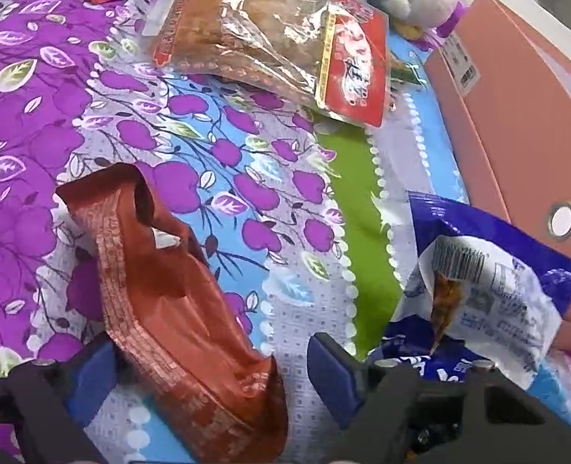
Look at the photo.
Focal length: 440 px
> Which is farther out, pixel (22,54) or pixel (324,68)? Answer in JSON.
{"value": "pixel (324,68)"}
